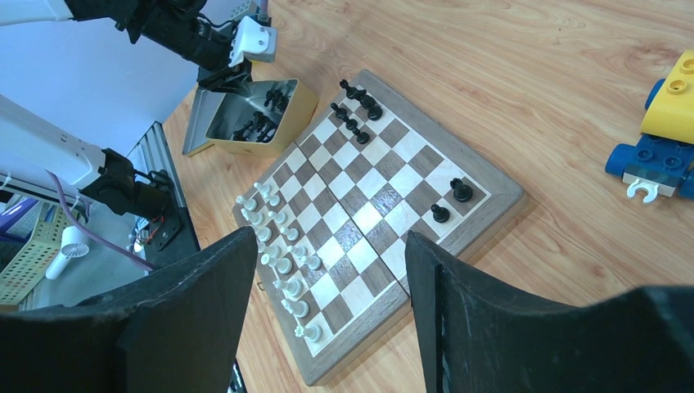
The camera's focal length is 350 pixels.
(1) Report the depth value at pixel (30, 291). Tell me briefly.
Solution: The camera is separated from pixel (30, 291) by 90.2 centimeters.
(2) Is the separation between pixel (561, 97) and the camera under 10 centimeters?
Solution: No
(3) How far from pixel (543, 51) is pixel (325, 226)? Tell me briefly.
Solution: The distance separating pixel (325, 226) and pixel (543, 51) is roughly 31.2 centimeters.
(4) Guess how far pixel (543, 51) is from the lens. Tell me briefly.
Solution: The camera is separated from pixel (543, 51) by 37.9 centimeters.
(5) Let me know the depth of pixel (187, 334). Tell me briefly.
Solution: Relative to the camera, pixel (187, 334) sits at a depth of 8.5 centimeters.
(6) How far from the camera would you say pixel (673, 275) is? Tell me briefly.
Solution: Pixel (673, 275) sits 25.5 centimeters from the camera.
